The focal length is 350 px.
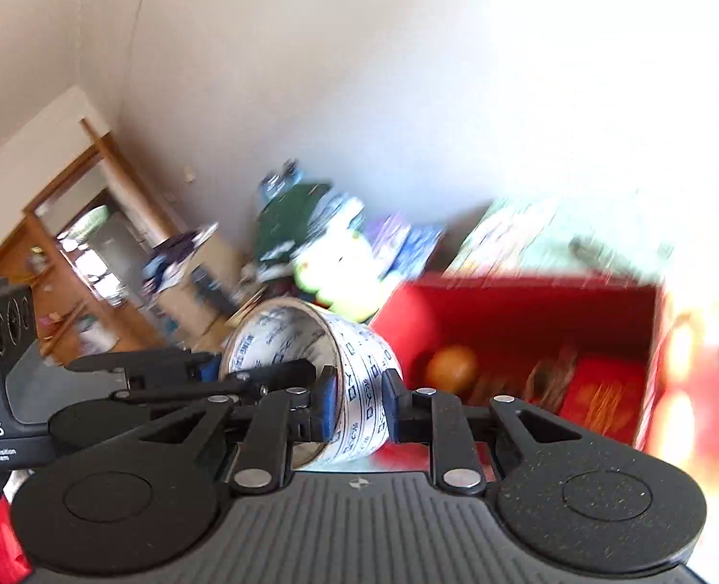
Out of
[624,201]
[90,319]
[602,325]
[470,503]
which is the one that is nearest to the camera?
[470,503]

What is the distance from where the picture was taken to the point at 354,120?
0.772 meters

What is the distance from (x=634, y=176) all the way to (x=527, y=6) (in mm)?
347

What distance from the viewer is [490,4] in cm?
40.6

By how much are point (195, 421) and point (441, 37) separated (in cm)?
67.3

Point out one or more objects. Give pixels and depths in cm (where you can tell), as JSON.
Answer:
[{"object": "tape roll", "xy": [312, 359]}, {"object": "red box", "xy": [527, 321], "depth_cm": 37.7}, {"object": "orange", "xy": [451, 368], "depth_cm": 41.1}]

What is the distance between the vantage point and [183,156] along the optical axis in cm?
132.6

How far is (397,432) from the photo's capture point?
9.6cm

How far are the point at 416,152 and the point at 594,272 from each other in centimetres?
47.2

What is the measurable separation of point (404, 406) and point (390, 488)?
4.5 centimetres

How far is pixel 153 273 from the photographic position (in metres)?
1.203

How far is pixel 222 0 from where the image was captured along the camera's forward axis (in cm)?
64.2

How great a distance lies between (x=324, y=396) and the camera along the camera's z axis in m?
0.105

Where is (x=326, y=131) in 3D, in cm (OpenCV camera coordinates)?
(-8.4, -40.8, 84.4)

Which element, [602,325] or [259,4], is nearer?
[602,325]

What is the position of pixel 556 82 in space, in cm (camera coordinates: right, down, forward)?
(32.7, -34.9, 45.3)

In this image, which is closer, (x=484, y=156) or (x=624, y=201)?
(x=624, y=201)

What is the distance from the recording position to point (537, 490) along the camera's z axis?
4.9cm
